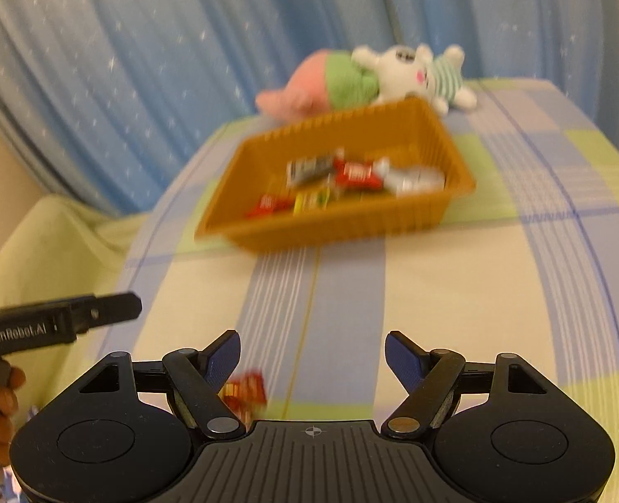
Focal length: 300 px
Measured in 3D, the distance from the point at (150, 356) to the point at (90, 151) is 39.1 in.
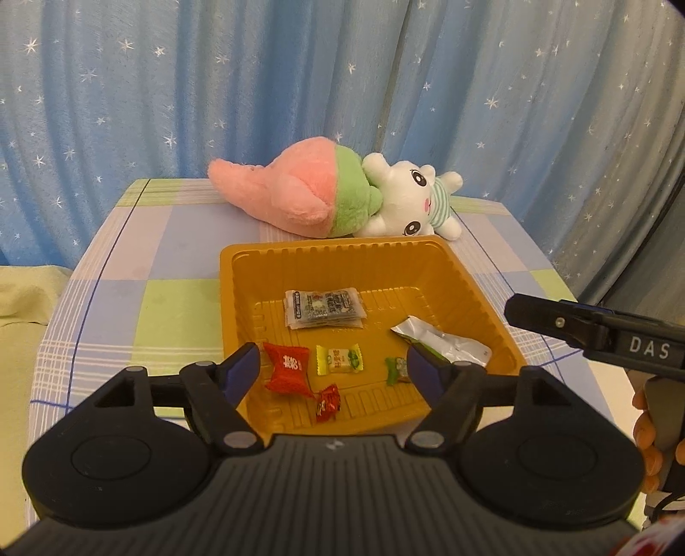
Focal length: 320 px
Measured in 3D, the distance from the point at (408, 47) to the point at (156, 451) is 24.4 in.
